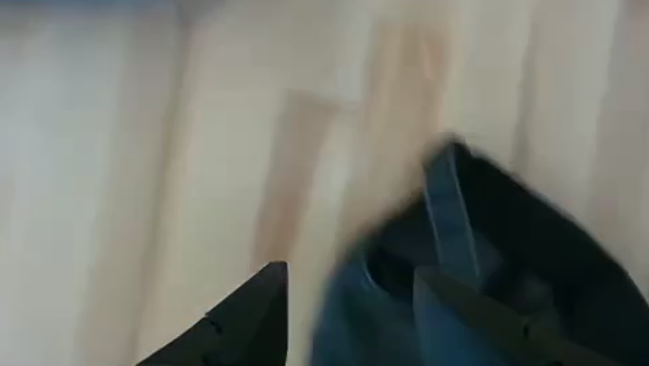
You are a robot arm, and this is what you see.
Estimate how far from the lens point x=270, y=23 is.
A. 11.8 cm
B. 5.6 cm
C. 2.7 cm
D. 24.7 cm
D
Distance of point x=453, y=123 from the lens?
A. 6.1 cm
B. 12.4 cm
C. 3.0 cm
D. 25.0 cm
D
Can you tell how far point x=252, y=170 is from the camera?
A. 45.7 cm
B. 24.1 cm
B
